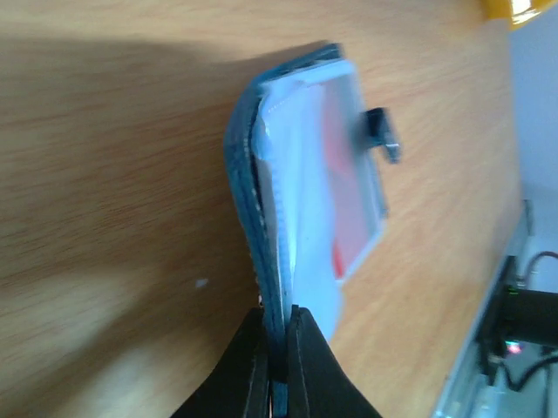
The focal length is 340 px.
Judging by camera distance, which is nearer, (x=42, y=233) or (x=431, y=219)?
(x=42, y=233)

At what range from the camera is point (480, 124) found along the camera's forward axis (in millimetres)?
400

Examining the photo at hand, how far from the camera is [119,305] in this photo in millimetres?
97

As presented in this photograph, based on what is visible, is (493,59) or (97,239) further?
(493,59)

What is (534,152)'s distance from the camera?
0.593 m

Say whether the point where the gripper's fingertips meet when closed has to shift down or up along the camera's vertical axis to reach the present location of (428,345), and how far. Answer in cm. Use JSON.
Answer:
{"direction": "down", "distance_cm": 7.6}

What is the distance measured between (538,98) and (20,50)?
702 mm

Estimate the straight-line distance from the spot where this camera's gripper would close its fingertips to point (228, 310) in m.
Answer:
0.035

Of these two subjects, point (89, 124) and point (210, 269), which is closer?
point (89, 124)

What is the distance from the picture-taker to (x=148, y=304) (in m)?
0.103

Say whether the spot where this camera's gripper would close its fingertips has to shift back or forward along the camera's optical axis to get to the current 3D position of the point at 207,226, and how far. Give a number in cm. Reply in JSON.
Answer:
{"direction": "forward", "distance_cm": 2.4}

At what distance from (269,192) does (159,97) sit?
0.056 meters

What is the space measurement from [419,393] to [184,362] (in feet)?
0.707

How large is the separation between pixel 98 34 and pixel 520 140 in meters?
0.698

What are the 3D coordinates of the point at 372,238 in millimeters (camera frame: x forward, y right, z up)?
(197, 56, -18)

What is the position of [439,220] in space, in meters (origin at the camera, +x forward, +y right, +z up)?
(0.291, 0.140, -0.012)

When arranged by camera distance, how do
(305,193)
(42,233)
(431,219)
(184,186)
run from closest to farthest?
1. (42,233)
2. (184,186)
3. (305,193)
4. (431,219)

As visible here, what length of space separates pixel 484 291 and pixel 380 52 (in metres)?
0.319

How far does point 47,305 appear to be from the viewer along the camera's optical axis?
0.277 feet

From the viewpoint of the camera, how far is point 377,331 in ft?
0.680

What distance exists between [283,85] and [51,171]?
3.23 inches

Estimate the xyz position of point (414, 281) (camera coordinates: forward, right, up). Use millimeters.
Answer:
(249, 101, -55)

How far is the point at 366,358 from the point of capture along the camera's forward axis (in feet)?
0.646

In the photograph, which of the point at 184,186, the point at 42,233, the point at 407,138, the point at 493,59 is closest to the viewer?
the point at 42,233

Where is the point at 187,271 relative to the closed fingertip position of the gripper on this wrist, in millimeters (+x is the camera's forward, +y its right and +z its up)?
(18, -30, 12)

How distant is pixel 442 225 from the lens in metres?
0.295

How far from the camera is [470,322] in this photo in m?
0.353
